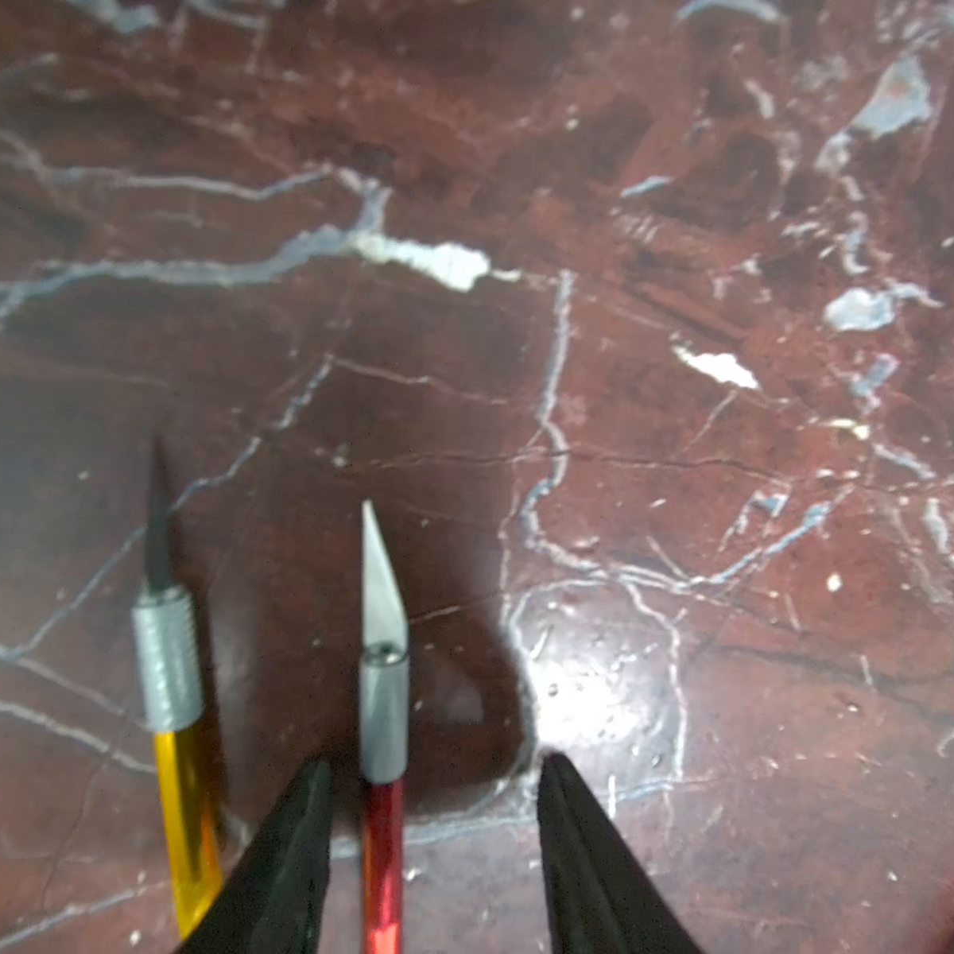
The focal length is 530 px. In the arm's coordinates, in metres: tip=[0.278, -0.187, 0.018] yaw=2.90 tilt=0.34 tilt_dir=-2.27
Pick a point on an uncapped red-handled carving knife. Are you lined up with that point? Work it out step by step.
Uncapped red-handled carving knife: at (381, 717)
Where the gripper would land: (428, 762)
Gap right in the image ≈ -0.009 m
Gap up in the image ≈ 0.013 m
Image right, in the arm's axes = (cos(yaw), sin(yaw)) = (cos(2.90), sin(2.90)) = (-0.971, 0.239)
Image up, in the arm's axes = (-sin(yaw), cos(yaw)) = (-0.239, -0.971)
Move = gap right × image right + gap up × image up = -0.009 × (-0.971, 0.239) + 0.013 × (-0.239, -0.971) = (0.006, -0.015) m
Goal = tip + move = (0.278, -0.187) + (0.006, -0.015) = (0.284, -0.202) m
Distance to move = √(0.006² + (-0.015)²) = 0.016 m
Lined up (within 0.02 m)? 0.016 < 0.02, so yes
